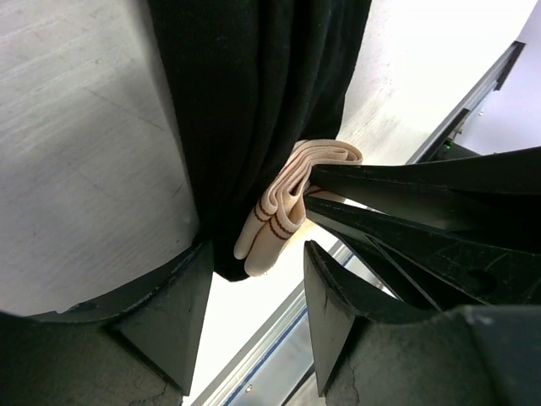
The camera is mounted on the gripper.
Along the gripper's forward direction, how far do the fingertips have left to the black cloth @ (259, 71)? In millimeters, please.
The black cloth @ (259, 71): 13 mm.
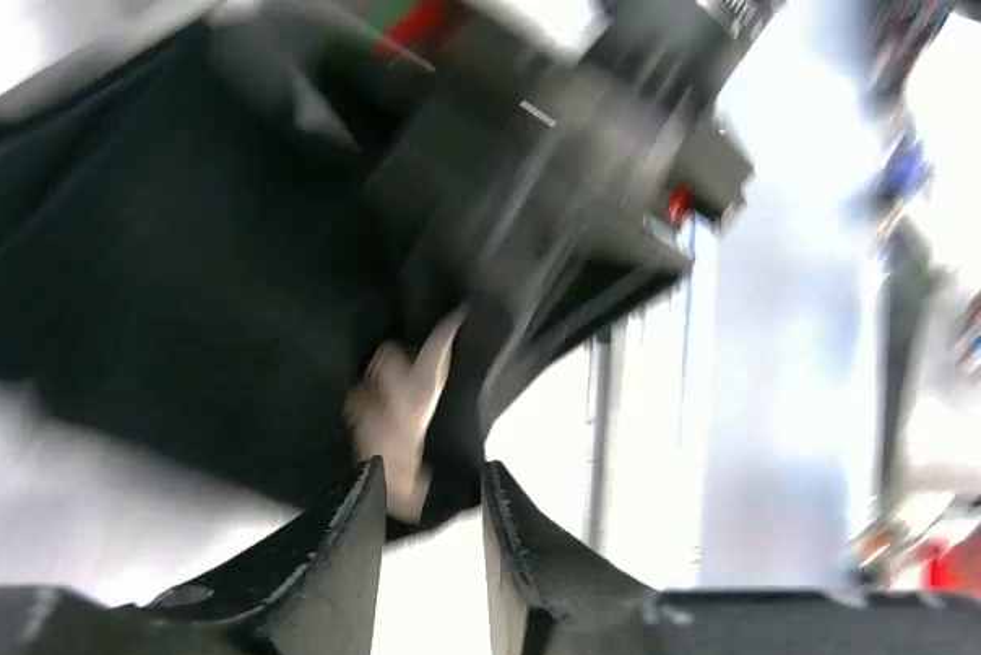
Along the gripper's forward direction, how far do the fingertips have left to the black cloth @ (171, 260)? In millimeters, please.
The black cloth @ (171, 260): 40 mm.
